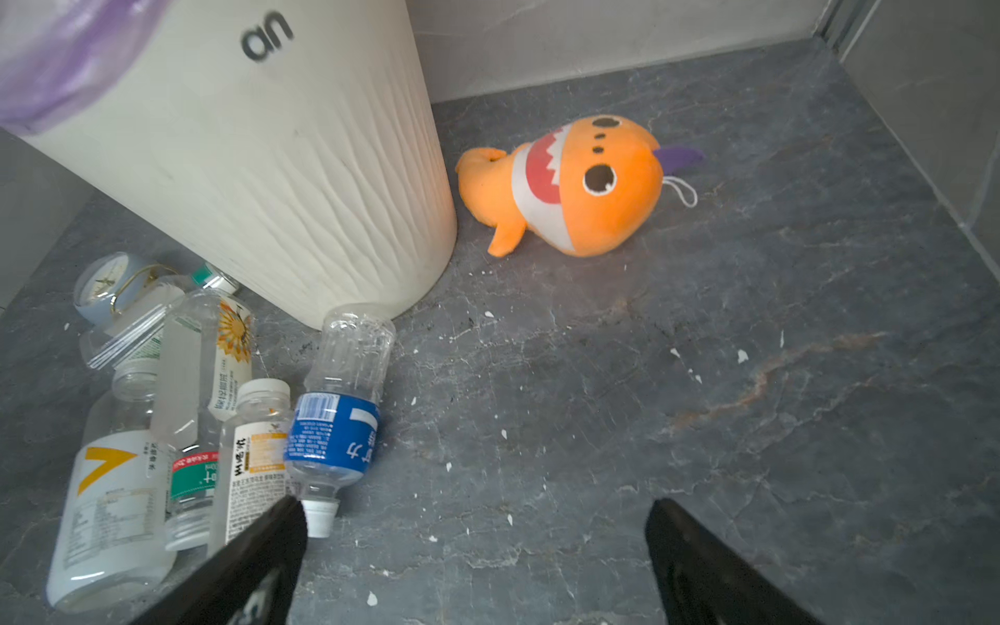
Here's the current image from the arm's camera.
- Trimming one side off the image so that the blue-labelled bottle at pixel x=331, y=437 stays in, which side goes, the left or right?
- Right.
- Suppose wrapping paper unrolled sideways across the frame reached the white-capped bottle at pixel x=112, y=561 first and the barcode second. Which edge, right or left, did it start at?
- Left.
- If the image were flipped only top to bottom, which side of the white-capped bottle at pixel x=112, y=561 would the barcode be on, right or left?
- Right.
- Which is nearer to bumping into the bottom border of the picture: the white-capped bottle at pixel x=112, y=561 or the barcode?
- The white-capped bottle.
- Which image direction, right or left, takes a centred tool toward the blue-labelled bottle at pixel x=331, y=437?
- Left.
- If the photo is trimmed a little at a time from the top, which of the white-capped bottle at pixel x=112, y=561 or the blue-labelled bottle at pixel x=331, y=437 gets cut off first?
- The blue-labelled bottle.
